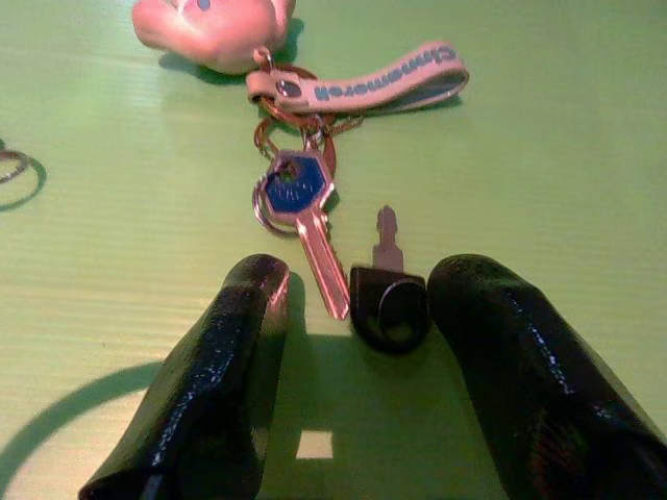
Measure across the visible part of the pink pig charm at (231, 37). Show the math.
Physical size ≈ 4.8 cm
Edges: (138, 37), (286, 37)
Apparent size = 286 − 138 = 148 px
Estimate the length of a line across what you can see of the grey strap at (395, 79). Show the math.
Physical size ≈ 6.2 cm
Edges: (273, 100), (466, 68)
Apparent size = √((466 − 273)² + (100 − 68)²) = 196 px
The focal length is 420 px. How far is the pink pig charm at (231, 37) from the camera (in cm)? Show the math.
Depth = focal length × physical size ÷ apparent size = 420 × 4.8 ÷ 148 = 13.6 cm
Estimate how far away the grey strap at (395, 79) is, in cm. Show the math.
Depth = focal length × physical size ÷ apparent size = 420 × 6.2 ÷ 196 = 13.3 cm
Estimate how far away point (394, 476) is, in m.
0.092
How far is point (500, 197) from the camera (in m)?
0.132
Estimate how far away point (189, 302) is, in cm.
10.9
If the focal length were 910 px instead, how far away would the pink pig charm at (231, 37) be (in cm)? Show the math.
Depth = focal length × physical size ÷ apparent size = 910 × 4.8 ÷ 148 = 29.5 cm
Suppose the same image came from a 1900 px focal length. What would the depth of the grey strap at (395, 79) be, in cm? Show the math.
Depth = focal length × physical size ÷ apparent size = 1900 × 6.2 ÷ 196 = 60.1 cm
